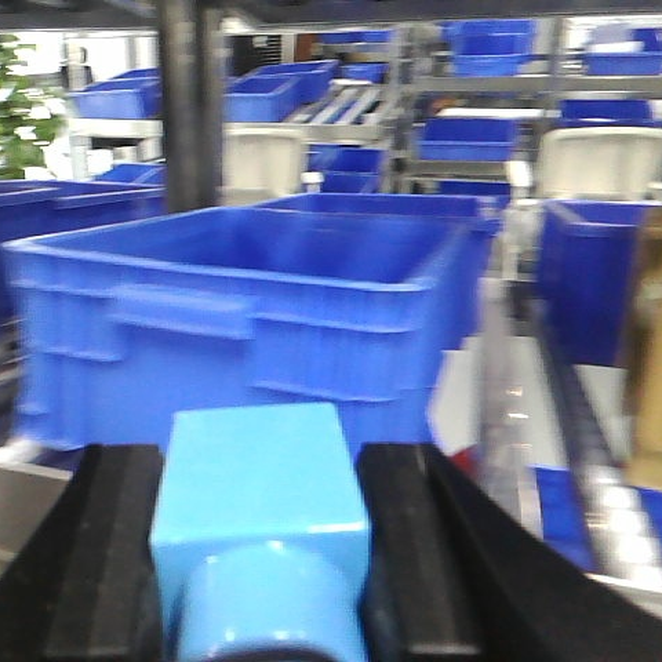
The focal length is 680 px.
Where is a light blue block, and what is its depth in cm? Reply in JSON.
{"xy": [261, 538], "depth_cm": 9.4}
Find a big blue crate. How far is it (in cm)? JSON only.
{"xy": [231, 306], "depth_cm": 46.4}
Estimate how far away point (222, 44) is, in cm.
97.2
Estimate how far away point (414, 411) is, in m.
0.48
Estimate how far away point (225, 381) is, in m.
0.49
